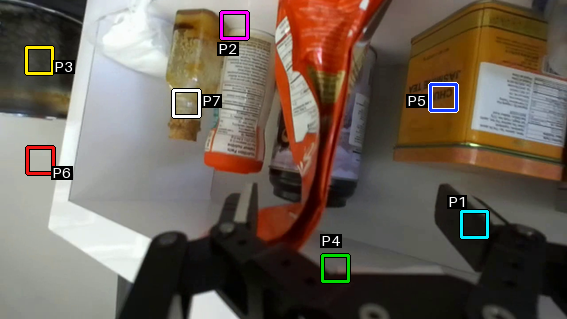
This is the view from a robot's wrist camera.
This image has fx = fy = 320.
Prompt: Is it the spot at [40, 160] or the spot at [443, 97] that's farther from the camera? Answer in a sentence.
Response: The spot at [40, 160] is farther.

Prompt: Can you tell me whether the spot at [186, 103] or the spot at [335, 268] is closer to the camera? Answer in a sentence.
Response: The spot at [335, 268] is the nearer one.

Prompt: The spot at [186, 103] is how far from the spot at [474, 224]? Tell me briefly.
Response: roughly 24.7 centimetres

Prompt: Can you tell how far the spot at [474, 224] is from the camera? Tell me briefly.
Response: About 13.0 centimetres.

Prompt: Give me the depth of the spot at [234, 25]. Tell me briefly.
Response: About 31.5 centimetres from the camera.

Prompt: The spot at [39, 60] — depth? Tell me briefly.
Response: Around 36.7 centimetres.

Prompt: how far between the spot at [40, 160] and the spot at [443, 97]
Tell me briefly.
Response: Estimated: 72.3 centimetres.

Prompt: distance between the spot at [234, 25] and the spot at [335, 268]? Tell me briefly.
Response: Straight line: 24.0 centimetres.

